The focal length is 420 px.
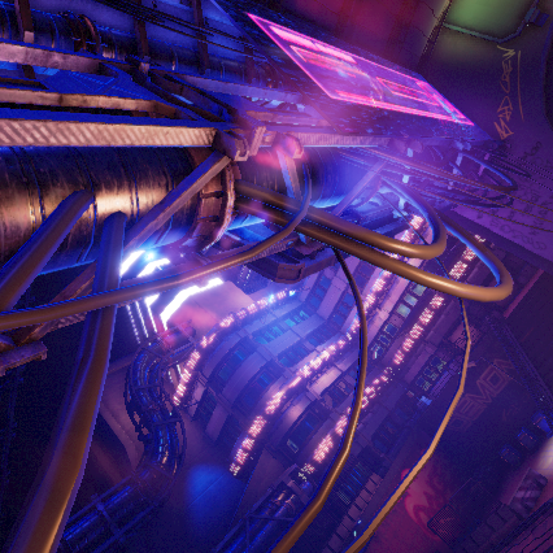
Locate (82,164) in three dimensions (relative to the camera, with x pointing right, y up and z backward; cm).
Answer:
(-179, 104, -358)

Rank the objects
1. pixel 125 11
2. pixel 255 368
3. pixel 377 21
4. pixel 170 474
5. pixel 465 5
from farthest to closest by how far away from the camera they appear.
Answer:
pixel 255 368 > pixel 170 474 > pixel 465 5 > pixel 377 21 > pixel 125 11

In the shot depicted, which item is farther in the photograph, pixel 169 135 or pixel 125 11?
pixel 125 11

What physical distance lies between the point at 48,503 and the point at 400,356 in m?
40.6

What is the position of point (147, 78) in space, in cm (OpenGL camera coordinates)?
(-166, 254, -492)

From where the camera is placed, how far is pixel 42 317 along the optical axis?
217cm

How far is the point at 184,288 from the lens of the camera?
41.3 m

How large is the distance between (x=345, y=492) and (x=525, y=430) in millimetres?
12775

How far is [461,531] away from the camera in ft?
99.2

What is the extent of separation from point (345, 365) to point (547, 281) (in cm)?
1761

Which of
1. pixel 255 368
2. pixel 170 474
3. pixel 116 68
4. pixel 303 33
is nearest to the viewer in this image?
pixel 116 68

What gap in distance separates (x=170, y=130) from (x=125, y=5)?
508cm

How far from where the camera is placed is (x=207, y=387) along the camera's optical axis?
36.4m

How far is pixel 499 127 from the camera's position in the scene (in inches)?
800

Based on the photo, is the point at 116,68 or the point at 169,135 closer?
the point at 169,135

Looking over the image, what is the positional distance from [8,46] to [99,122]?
2174 millimetres

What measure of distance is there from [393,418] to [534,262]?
1882 centimetres

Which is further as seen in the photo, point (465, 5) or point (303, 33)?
point (465, 5)

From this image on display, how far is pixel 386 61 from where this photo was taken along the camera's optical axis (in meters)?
14.5

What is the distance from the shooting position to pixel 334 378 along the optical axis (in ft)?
123

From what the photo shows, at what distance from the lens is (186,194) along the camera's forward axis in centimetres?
392

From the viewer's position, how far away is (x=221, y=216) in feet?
16.4

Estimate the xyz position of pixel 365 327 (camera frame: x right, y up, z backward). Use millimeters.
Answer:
(846, -471, -4251)
